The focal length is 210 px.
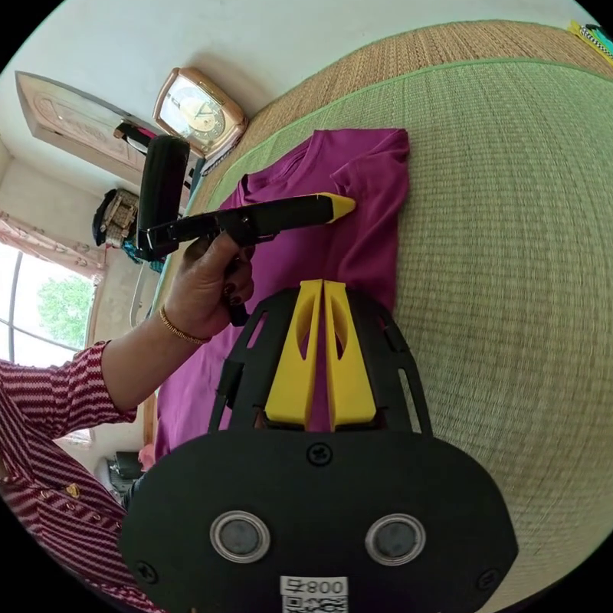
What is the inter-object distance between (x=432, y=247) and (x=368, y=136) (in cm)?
16.9

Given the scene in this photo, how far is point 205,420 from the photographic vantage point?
0.307m

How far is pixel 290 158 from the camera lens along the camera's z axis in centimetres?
29.4

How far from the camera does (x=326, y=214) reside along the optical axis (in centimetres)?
16.5

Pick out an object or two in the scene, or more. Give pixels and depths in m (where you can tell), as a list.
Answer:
- mat [525,260]
- clock [199,110]
- shirt [364,221]: 0.183 m

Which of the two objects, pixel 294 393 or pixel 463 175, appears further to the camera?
pixel 463 175

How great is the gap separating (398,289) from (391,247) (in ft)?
0.119

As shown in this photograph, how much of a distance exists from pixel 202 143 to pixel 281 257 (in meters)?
0.926

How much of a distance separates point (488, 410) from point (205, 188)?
98.0 cm

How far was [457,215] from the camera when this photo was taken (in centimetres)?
13.9

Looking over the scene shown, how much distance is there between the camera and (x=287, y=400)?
6.6 cm

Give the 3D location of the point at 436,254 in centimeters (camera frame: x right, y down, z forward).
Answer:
(10.4, -4.1, 14.8)

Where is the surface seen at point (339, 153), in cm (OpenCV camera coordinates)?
(4.0, -19.8, 23.1)

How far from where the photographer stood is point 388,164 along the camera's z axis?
17.1cm

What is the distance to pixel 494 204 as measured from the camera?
4.61 inches

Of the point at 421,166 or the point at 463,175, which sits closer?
the point at 463,175

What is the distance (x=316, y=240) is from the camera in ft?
0.742

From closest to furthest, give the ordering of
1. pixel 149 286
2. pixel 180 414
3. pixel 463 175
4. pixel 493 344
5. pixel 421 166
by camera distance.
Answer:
pixel 493 344
pixel 463 175
pixel 421 166
pixel 180 414
pixel 149 286
